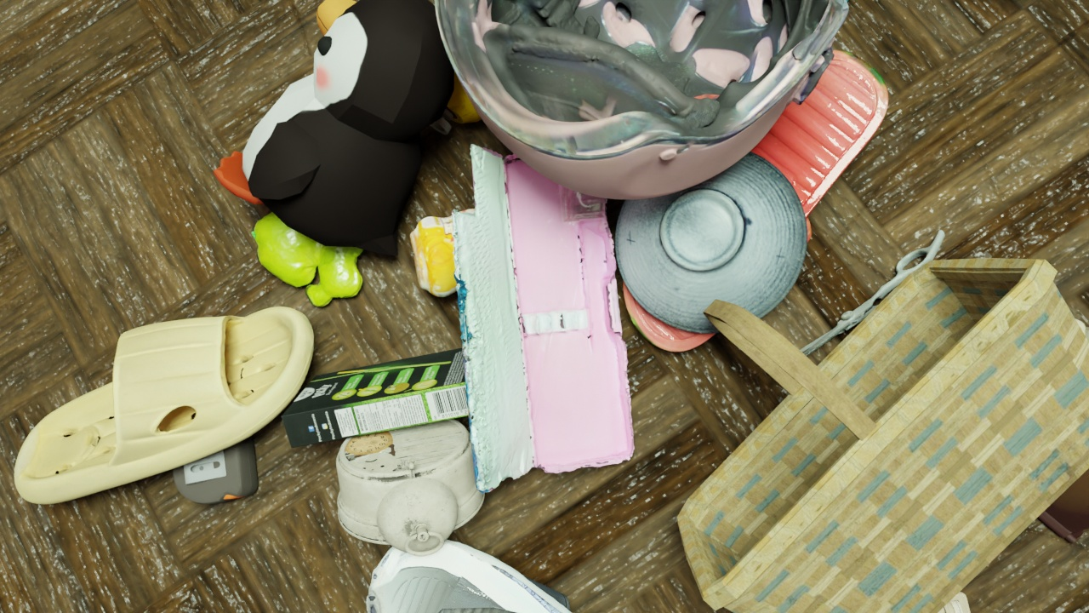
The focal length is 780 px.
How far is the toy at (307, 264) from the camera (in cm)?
63.6
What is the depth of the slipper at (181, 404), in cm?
58.7
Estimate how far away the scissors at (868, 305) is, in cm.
58.2
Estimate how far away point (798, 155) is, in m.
0.558
